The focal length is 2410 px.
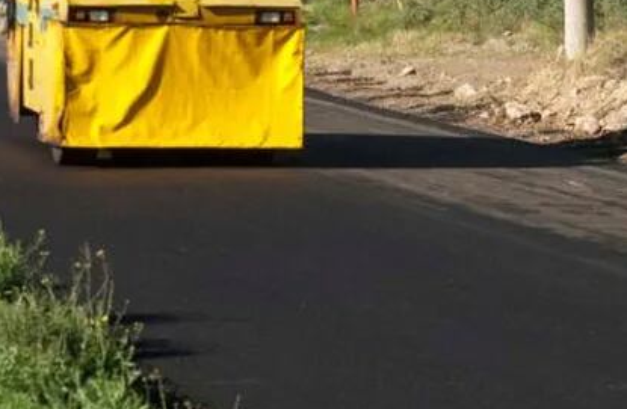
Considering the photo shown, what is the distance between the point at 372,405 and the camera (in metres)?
9.84

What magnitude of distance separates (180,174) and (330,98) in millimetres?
9499

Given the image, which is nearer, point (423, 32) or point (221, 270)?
point (221, 270)

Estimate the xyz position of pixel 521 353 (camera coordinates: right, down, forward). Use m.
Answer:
(0.95, 0.68, 10.99)

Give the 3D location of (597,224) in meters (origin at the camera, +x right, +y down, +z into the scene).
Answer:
(1.89, 0.13, 15.96)

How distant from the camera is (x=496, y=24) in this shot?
3605cm

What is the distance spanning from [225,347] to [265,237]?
13.1 feet

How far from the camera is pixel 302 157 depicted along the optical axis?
2047 centimetres

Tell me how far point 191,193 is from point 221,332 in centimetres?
598

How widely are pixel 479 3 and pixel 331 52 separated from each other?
2438mm

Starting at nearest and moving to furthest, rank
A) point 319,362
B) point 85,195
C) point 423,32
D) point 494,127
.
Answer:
1. point 319,362
2. point 85,195
3. point 494,127
4. point 423,32

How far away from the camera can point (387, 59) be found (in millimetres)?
34453

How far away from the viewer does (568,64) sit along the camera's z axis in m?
27.0

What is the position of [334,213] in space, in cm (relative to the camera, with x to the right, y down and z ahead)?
(14, 6, 1644)

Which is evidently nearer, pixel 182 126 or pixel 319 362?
pixel 319 362

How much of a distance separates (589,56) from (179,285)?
14.2m

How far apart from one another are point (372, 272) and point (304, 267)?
425 millimetres

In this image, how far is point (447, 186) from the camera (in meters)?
18.3

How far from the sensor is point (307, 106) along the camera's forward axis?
26506 millimetres

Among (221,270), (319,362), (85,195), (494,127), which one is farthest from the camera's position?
(494,127)

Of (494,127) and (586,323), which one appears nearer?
(586,323)

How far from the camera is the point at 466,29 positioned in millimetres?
36732

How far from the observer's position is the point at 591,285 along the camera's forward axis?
43.0 feet
